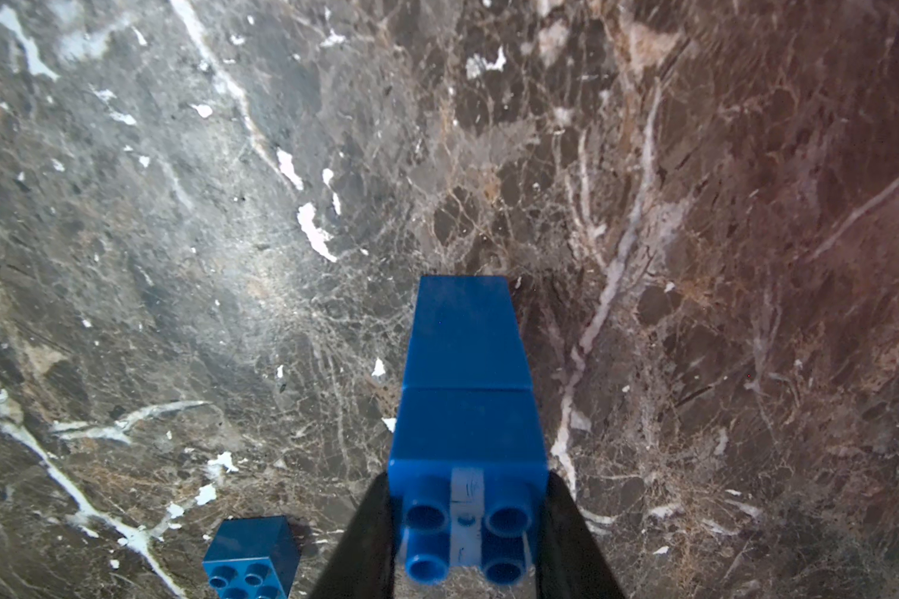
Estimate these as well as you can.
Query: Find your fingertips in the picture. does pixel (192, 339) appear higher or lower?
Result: Higher.
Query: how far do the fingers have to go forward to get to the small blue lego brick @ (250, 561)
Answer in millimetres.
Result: Approximately 42mm.
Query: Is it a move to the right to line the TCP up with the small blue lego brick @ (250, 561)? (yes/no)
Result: No.
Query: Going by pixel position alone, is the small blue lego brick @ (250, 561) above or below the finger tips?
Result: Below.
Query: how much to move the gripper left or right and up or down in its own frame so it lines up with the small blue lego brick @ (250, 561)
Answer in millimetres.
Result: 97mm to the left, 106mm down.
